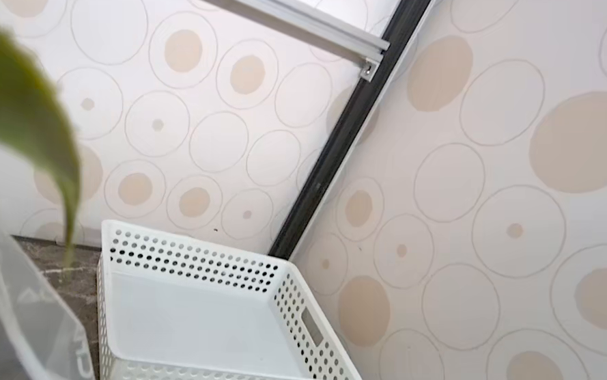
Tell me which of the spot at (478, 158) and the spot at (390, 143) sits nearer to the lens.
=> the spot at (478, 158)
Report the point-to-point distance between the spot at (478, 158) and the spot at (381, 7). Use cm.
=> approx. 27.5 centimetres
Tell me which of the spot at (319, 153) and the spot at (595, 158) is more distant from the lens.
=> the spot at (319, 153)
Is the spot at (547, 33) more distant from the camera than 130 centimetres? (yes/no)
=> no
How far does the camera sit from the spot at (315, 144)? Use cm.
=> approx. 85.8 centimetres
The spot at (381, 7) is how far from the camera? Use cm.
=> approx. 78.7 centimetres
